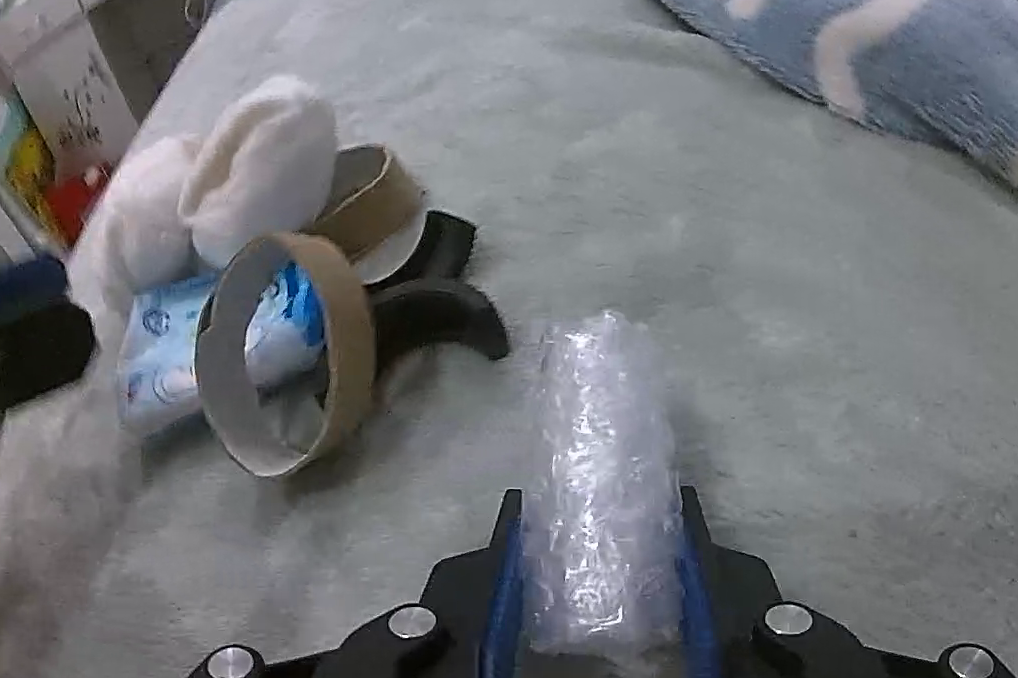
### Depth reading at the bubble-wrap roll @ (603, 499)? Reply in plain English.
It's roughly 0.097 m from the lens.

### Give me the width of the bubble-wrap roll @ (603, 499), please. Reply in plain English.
Probably around 0.025 m.

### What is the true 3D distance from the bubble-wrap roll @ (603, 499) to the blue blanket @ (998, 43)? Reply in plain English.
Around 0.190 m, point to point.

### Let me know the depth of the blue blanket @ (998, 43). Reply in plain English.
Depth: 0.154 m.

